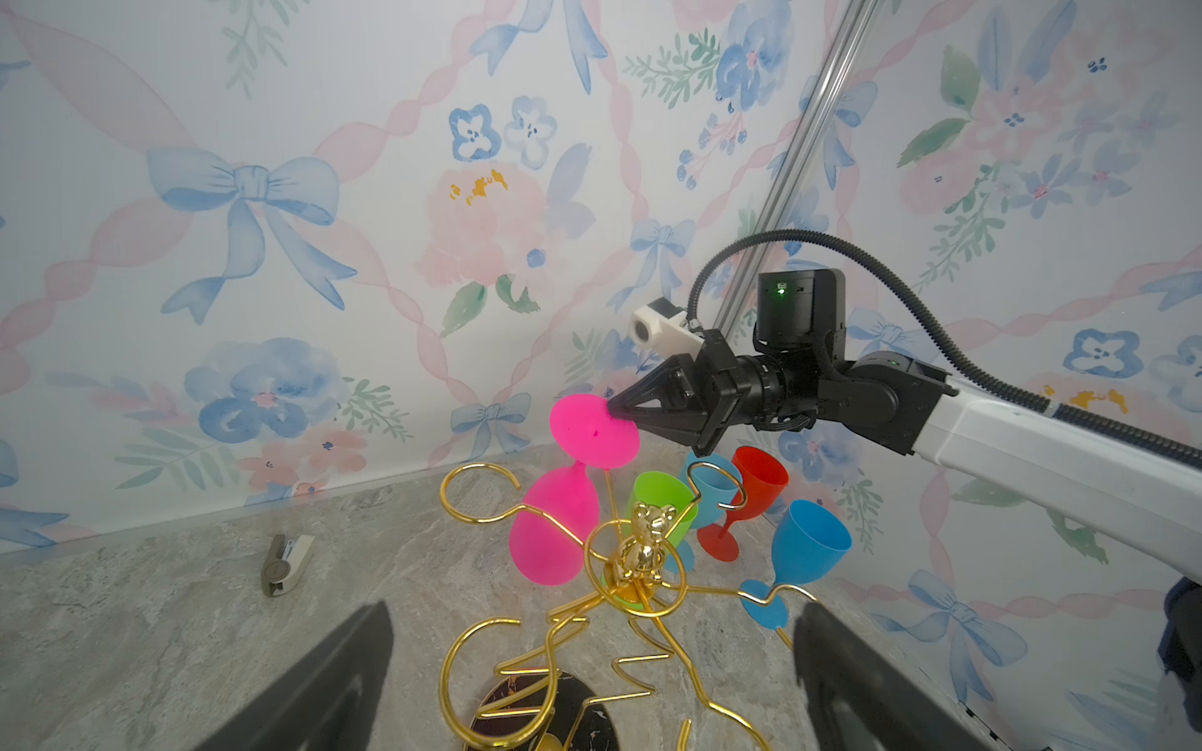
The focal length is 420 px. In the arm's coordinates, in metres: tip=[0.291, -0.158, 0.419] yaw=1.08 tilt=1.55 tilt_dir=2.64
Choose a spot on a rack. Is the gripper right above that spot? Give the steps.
Rack: at (643, 546)
Spot straight below the gripper: below the picture
Error right in the picture ~ 0.058 m
Error up in the picture ~ 0.117 m
Picture right, in the arm's axes = (cos(yaw), sin(yaw)) = (cos(1.08), sin(1.08)) = (0.471, 0.882)
Picture up, in the arm's axes = (-sin(yaw), cos(yaw)) = (-0.882, 0.471)
Move = error right * picture right + error up * picture up = 0.058 * (0.471, 0.882) + 0.117 * (-0.882, 0.471) = (-0.076, 0.106) m
New position = tip + move = (0.291, -0.158) + (-0.076, 0.106) = (0.215, -0.052) m
Length of the move = sqrt((-0.076)**2 + 0.106**2) = 0.130 m
Lined up (within 0.02 m)? 0.130 >= 0.02, so no
